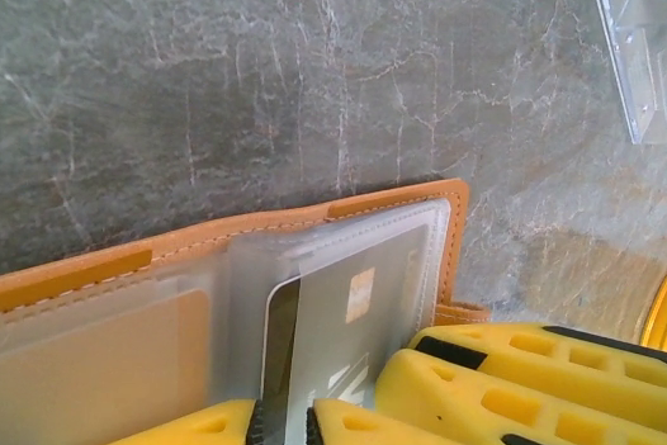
how far from the credit card at (350, 331) are the gripper tips right now
Use cm. -> 2.4 cm
